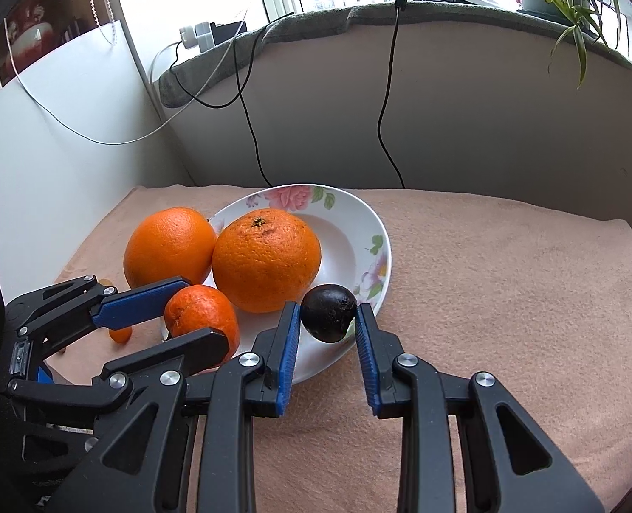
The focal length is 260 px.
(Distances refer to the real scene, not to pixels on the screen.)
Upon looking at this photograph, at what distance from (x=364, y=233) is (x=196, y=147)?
487 mm

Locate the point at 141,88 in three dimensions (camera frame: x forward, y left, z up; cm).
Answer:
(39.1, 39.2, 36.3)

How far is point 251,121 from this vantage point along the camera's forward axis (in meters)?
0.39

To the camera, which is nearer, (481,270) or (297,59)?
(481,270)

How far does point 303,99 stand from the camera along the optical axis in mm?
331

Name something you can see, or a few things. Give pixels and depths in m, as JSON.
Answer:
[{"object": "small dark fruit", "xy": [329, 318], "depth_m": 0.113}]

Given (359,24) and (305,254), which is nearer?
(305,254)

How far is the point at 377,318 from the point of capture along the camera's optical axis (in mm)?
166

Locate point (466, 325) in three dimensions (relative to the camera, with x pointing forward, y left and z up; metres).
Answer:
(0.144, -0.096, -0.046)

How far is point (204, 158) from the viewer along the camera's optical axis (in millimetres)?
511

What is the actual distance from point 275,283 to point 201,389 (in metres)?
0.09

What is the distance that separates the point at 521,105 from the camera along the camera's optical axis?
0.699ft

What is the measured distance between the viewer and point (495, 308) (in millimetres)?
144

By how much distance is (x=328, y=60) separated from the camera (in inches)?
10.78

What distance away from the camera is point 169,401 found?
5.7cm

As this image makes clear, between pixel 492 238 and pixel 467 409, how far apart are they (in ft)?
0.54

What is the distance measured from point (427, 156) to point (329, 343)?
31.1 cm

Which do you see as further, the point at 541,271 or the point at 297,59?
the point at 297,59
